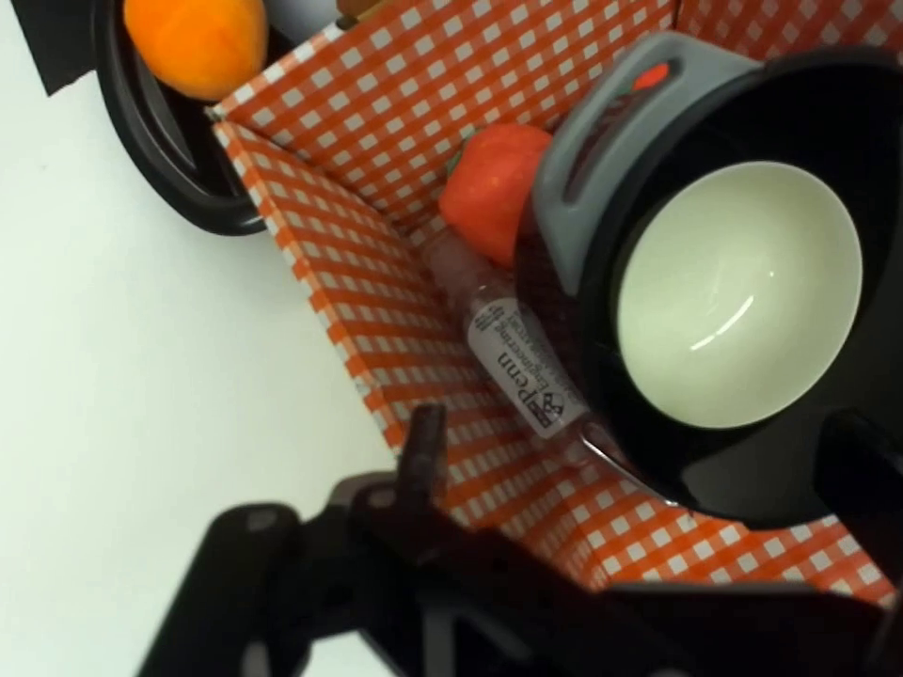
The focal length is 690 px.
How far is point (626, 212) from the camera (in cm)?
15.0
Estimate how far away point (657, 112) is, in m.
0.148
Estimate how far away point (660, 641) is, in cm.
7.6
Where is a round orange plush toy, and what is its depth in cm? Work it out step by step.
Pixel: (198, 36)
Endpoints: (137, 50), (265, 50)
Apparent size = 265 − 137 = 128 px
True size ≈ 5.0 cm
Distance from the camera = focal length × true size / apparent size = 690 × 5.0 / 128 = 27.0 cm
